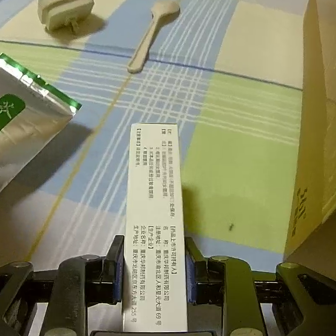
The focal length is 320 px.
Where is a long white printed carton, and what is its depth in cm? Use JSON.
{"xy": [156, 197], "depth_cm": 13.1}
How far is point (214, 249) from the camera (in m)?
0.19
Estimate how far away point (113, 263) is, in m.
0.10
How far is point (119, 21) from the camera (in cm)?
35.6
